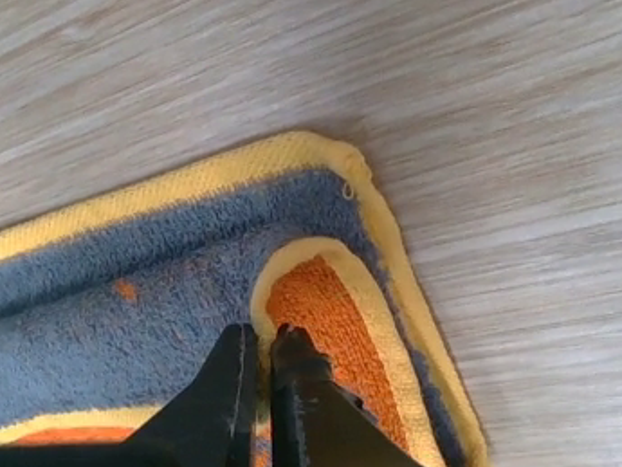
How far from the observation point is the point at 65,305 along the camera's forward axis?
19.5 centimetres

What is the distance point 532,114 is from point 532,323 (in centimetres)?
5.0

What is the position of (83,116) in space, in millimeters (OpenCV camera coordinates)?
(-54, -27, 165)

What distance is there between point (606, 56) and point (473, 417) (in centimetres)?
9.2

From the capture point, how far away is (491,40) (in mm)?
131

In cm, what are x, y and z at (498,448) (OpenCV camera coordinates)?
(4.8, 5.5, 18.2)

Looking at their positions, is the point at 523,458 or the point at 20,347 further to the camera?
the point at 20,347

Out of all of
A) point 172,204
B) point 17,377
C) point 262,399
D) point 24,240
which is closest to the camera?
point 262,399

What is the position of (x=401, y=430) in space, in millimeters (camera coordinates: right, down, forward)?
(22, 48, 172)

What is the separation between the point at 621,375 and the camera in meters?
0.161

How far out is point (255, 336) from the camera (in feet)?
0.465

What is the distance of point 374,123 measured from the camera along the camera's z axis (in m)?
0.146

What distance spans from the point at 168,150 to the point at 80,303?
5.7cm

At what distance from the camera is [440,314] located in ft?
0.544

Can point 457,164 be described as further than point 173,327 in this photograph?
No

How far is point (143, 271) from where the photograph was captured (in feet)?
0.597

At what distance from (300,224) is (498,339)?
2.10 inches

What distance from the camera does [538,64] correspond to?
13.1cm

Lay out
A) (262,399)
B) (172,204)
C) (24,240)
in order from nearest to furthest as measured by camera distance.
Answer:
1. (262,399)
2. (172,204)
3. (24,240)

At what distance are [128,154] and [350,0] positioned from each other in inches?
2.56

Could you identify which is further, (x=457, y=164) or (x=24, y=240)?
(x=24, y=240)

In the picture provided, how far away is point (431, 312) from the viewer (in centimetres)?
16.6

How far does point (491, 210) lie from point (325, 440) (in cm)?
7.8
